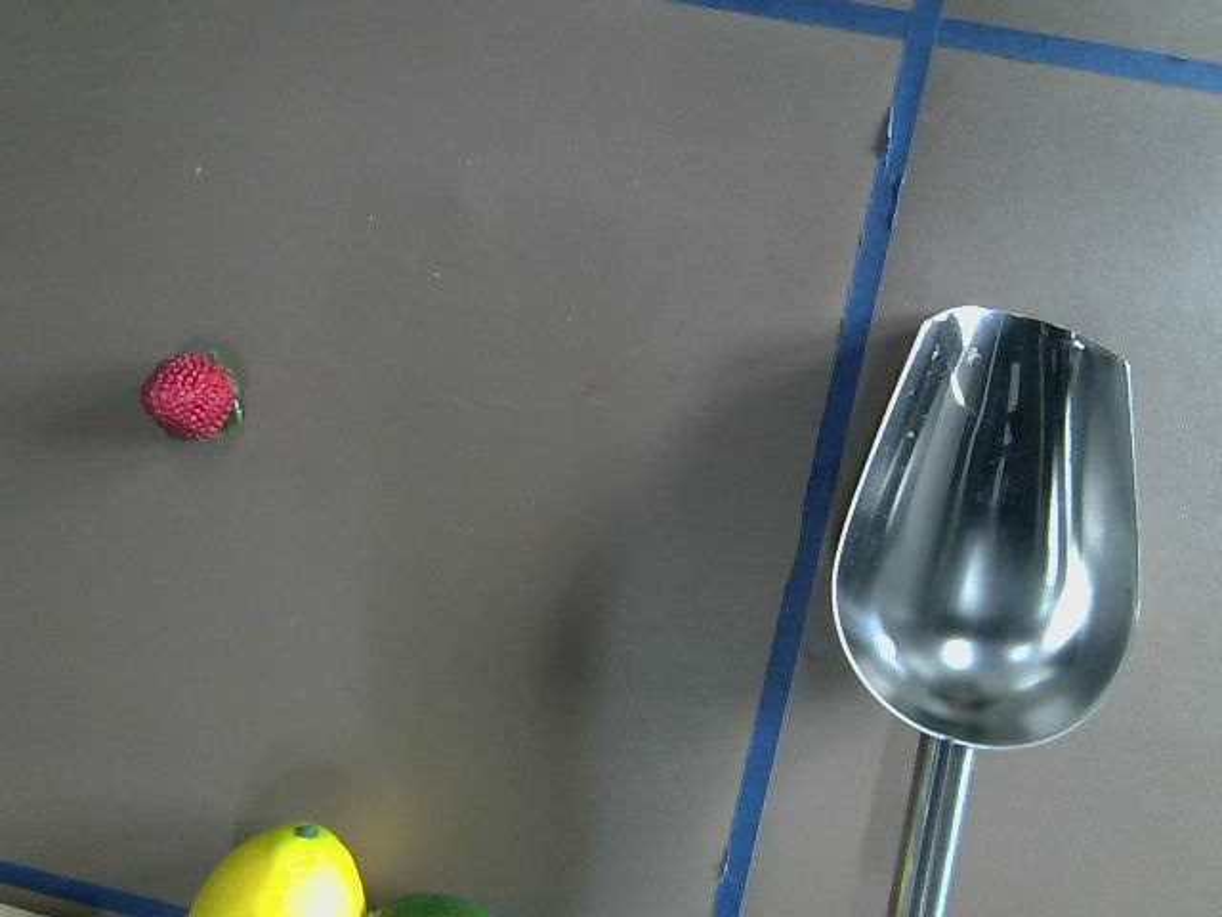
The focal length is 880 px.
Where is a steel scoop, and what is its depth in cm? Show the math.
Position in the image: (984, 554)
Endpoints: (833, 611), (1137, 611)
Span in the image = 1137 - 833 = 304 px
Real span ≈ 10.0 cm
Depth = focal length × real span / span in the image = 880 × 10.0 / 304 = 28.9 cm
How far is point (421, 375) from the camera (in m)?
0.338
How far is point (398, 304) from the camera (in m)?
0.337
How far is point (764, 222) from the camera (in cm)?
32.2
